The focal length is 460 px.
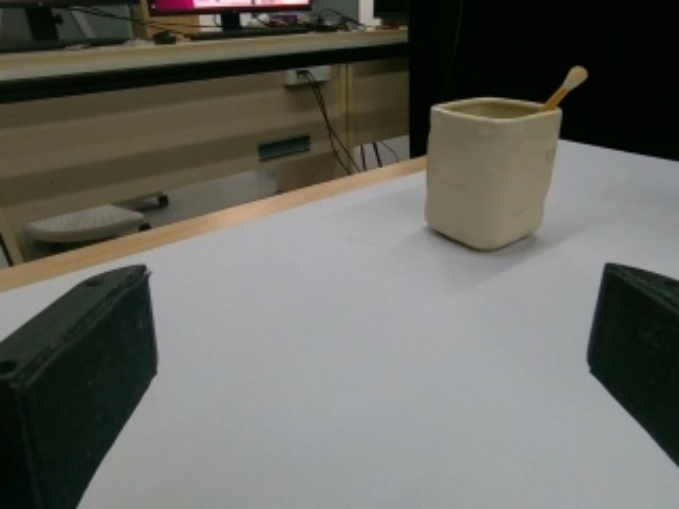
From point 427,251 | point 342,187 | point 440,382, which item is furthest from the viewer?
point 342,187

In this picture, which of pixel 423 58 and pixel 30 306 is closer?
pixel 30 306

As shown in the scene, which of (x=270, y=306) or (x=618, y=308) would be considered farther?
(x=270, y=306)

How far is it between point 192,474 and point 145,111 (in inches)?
51.37

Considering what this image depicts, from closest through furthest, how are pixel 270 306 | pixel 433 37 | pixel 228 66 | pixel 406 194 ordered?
pixel 270 306 → pixel 406 194 → pixel 228 66 → pixel 433 37

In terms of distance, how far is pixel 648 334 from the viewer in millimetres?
80

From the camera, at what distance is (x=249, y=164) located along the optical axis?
1.56 metres

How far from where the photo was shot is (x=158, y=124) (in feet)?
4.37

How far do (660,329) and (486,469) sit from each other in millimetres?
150

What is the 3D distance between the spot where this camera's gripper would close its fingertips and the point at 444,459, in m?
0.13

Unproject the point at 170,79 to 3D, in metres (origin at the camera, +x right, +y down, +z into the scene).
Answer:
(-0.377, -0.390, 1.009)

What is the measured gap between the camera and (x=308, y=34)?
140.1cm

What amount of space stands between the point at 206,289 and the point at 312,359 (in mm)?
116

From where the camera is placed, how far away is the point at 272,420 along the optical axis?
22.8 centimetres

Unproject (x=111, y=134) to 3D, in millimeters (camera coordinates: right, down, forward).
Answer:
(-645, -339, 1270)

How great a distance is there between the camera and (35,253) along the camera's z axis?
5.652 feet

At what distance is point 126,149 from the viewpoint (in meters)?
1.31

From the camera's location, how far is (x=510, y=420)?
0.743 feet

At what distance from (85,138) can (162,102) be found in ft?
0.77

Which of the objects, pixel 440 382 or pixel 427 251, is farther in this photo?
pixel 427 251

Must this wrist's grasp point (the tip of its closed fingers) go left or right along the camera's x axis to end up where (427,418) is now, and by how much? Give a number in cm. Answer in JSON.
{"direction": "right", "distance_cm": 3.8}

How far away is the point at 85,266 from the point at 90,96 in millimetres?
994

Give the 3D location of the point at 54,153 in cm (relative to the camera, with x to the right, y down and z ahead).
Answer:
(-76.9, -27.2, 120.2)

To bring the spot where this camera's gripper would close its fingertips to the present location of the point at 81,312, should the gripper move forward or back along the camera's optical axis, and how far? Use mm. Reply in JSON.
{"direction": "back", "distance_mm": 43}

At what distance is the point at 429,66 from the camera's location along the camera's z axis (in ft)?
4.76

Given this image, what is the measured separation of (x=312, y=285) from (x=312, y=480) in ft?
0.54

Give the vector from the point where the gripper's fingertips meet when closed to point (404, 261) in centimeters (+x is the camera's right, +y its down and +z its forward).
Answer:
(4.6, -0.2, 25.8)
